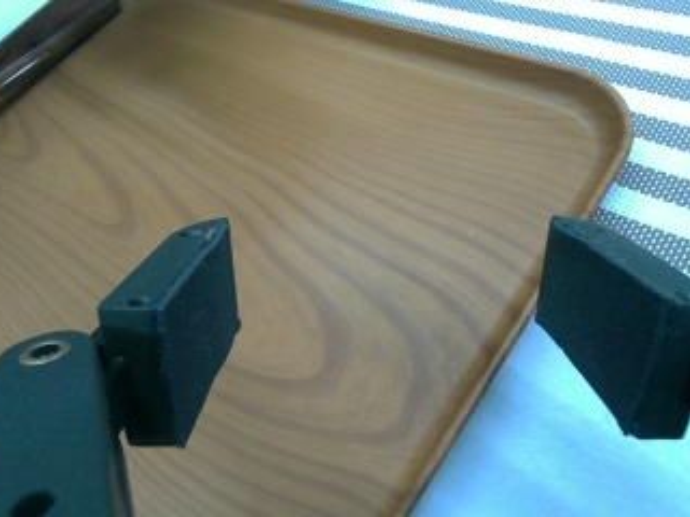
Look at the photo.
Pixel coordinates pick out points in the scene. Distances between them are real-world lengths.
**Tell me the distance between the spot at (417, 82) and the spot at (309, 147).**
roughly 0.056 m

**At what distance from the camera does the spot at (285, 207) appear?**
roughly 0.193 m

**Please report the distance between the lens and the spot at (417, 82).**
roughly 0.207 m

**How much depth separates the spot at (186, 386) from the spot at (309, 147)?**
roughly 0.126 m

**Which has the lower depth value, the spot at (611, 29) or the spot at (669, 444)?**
the spot at (669, 444)

